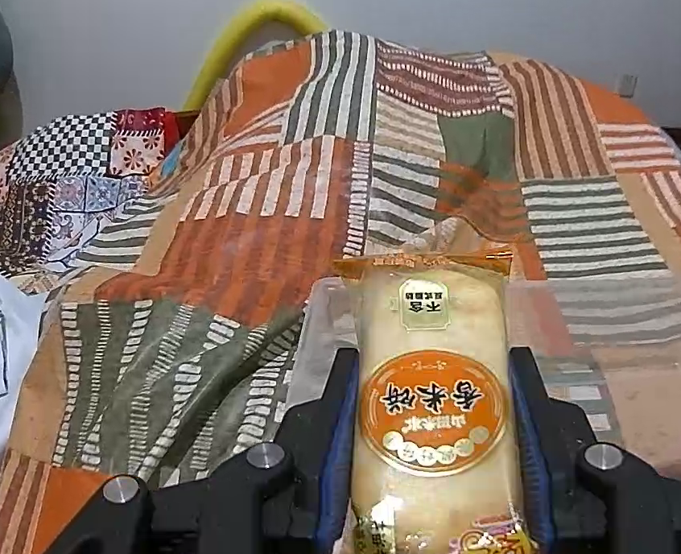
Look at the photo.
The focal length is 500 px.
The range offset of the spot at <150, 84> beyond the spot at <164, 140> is 532 mm.
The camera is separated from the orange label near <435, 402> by 97 mm.
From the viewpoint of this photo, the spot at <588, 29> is 1361 mm away.
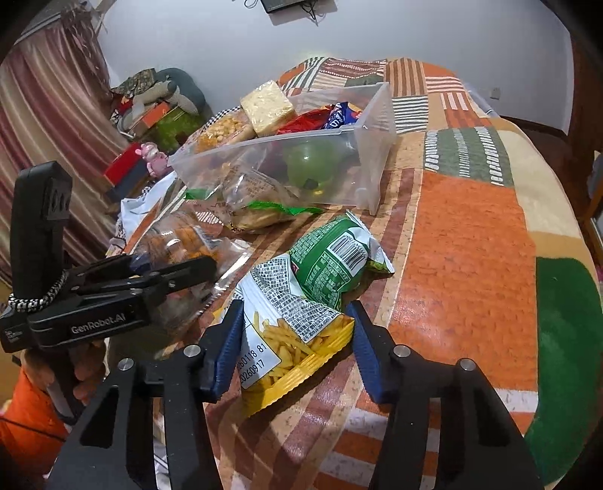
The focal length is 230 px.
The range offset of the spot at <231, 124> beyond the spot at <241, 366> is 183 mm.
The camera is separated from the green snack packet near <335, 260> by 122 mm.
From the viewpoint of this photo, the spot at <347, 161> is 154 mm away.
